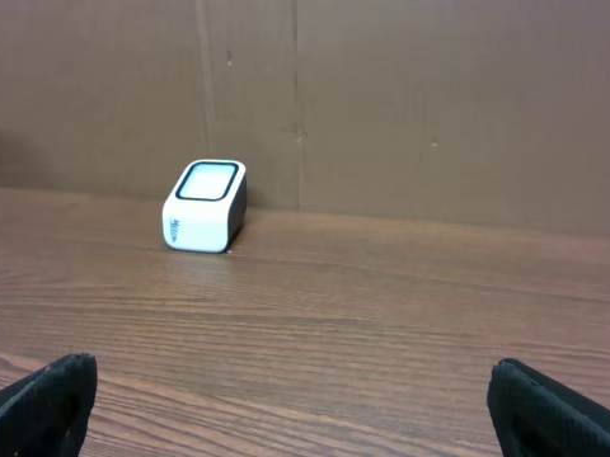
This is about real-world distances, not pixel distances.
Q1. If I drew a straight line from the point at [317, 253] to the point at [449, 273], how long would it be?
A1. approx 160 millimetres

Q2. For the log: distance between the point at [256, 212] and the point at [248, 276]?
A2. Straight line: 188 millimetres.

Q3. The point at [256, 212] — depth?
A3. It's 651 millimetres away.

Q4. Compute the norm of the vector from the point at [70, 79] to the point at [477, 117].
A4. It's about 629 millimetres.

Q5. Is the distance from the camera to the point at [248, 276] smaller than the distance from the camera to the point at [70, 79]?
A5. Yes.

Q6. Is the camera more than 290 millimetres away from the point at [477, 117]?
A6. Yes.

